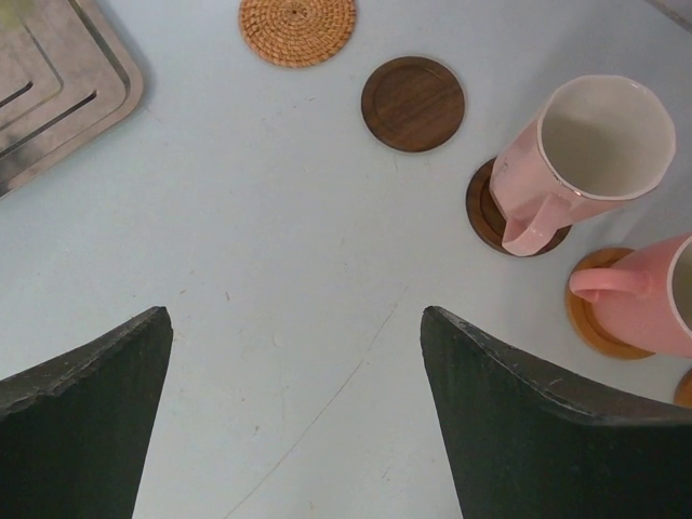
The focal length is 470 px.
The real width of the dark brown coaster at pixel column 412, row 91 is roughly 9.0 cm.
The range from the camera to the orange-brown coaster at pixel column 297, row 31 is 42.5 cm.
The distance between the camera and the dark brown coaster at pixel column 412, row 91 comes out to 40.9 cm.
